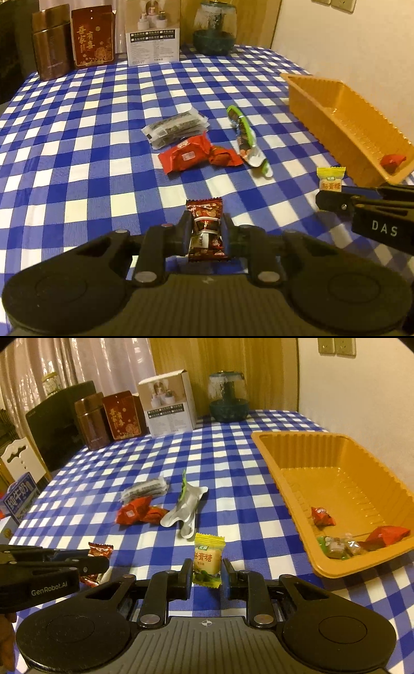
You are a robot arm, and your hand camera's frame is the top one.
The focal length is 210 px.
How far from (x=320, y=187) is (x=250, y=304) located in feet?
0.58

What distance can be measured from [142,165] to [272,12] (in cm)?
74.0

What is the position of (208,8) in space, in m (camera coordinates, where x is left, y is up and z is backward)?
(-0.003, 0.429, -0.447)

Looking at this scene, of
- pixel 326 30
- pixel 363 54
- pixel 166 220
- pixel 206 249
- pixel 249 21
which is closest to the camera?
pixel 206 249

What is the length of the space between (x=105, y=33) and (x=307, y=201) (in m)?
0.56

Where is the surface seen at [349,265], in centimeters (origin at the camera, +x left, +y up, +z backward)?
(-5.1, -3.6, -5.7)

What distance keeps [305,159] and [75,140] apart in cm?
34.1

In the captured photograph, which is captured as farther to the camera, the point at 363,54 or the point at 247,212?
the point at 363,54

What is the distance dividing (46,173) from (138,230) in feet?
0.51

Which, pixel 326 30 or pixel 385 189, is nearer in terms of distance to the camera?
pixel 385 189

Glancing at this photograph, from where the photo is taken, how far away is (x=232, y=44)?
54.7cm

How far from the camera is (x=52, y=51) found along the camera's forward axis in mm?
356

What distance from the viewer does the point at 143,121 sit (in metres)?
0.31

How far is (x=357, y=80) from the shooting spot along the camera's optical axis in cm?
42.8

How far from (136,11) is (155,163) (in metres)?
0.39

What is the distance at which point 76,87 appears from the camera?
374mm

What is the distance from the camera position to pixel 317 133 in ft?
1.03

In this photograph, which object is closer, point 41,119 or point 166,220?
point 166,220

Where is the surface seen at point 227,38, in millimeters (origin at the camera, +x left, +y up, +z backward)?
(-60, 374, -521)

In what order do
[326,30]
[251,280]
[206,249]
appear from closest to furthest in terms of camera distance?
[251,280] → [206,249] → [326,30]

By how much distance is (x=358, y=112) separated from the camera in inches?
14.53

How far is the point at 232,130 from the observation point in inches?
12.38

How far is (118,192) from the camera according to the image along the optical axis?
21.8cm
